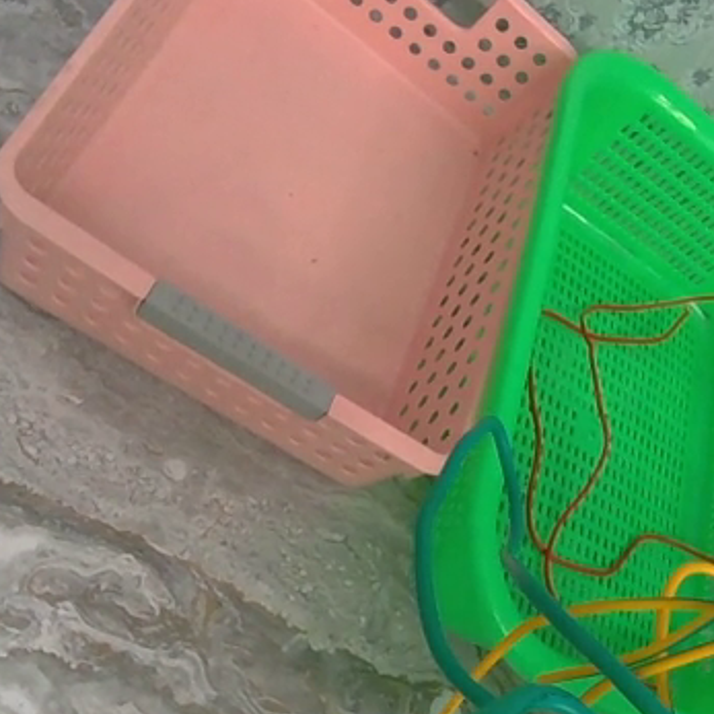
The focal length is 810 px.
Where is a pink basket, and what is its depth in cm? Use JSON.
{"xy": [266, 188], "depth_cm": 42.6}
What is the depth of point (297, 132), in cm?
44.6
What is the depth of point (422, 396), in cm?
40.0
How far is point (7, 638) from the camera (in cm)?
31.1
